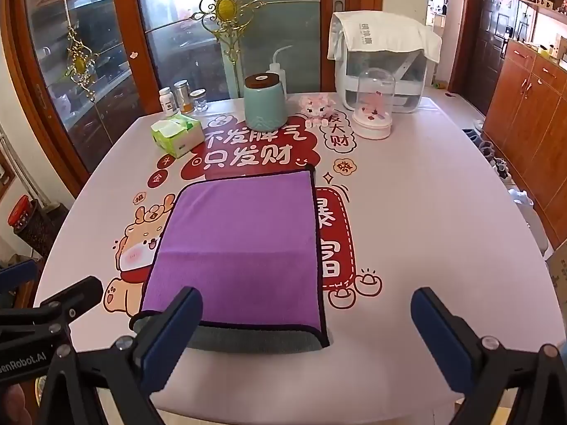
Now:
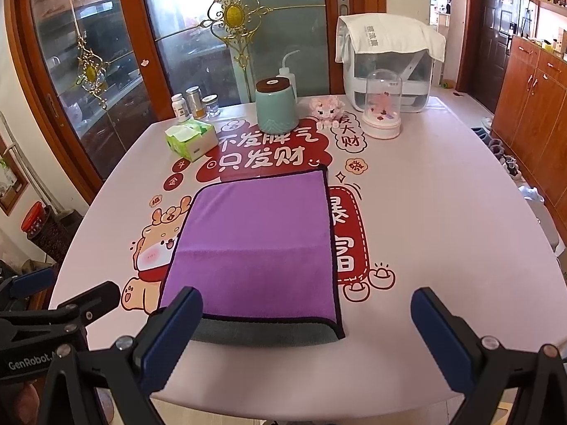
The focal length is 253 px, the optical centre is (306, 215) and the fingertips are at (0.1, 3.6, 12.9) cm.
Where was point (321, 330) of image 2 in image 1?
[306, 338]
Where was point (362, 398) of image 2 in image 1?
[349, 406]
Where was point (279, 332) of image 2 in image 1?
[263, 339]
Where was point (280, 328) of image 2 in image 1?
[263, 335]
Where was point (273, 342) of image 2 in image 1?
[257, 349]
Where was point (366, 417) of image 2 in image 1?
out of view
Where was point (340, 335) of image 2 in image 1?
[325, 343]
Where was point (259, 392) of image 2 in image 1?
[244, 399]
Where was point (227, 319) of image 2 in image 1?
[209, 325]
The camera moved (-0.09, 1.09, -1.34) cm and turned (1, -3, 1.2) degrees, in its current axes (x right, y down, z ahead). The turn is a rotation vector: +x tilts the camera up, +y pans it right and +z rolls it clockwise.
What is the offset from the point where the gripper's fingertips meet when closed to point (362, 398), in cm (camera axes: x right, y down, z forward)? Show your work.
Match in image 1: (349, 406)
Lens distortion: too large to triangulate
Estimated depth ≈ 25.5 cm
Right of the camera ≈ 7.2 cm
Down from the camera ≈ 23.4 cm
Offset = (right, down, depth) − fingertips = (7.2, 23.4, 25.5) − (0.1, 3.6, 12.9) = (7.1, 19.8, 12.6) cm
Between the fingers? no
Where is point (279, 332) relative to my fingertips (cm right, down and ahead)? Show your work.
Match in image 1: (263, 339)
Lens distortion: too large to triangulate
Estimated depth ≈ 30.8 cm
Right of the camera ≈ -3.6 cm
Down from the camera ≈ 15.6 cm
Offset = (right, down, depth) − fingertips = (-3.6, 15.6, 30.8) − (0.1, 3.6, 12.9) = (-3.7, 12.0, 17.9) cm
Between the fingers? no
